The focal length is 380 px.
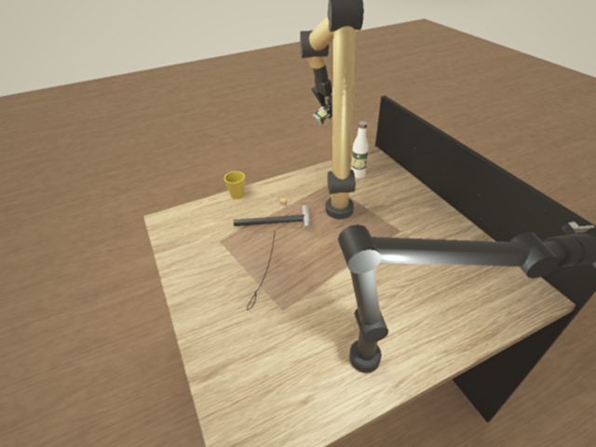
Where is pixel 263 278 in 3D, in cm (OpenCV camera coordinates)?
(-10.8, 17.2, 116.7)

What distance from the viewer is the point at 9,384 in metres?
1.818

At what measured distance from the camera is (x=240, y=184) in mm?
1424

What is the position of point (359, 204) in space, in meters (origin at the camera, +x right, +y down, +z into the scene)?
(0.235, -0.072, 1.425)

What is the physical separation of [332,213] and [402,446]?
103.7 cm

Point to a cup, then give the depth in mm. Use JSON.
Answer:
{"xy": [236, 188], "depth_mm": 1427}

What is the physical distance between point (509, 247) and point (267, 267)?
2.331 feet

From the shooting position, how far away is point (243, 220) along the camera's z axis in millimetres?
1340

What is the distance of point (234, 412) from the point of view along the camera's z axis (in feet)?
2.881

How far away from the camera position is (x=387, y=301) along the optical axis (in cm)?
109.5

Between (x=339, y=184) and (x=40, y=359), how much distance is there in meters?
1.782

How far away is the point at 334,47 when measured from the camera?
106.3 centimetres

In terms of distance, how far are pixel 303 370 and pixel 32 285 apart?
2.092 metres

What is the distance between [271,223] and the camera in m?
1.346

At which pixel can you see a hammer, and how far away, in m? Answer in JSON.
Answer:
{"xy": [278, 220], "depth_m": 1.342}

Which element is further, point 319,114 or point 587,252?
point 319,114

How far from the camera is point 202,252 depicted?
126.3 cm

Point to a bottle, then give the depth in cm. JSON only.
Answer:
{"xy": [360, 152], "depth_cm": 147.0}

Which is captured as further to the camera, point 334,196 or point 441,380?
point 334,196
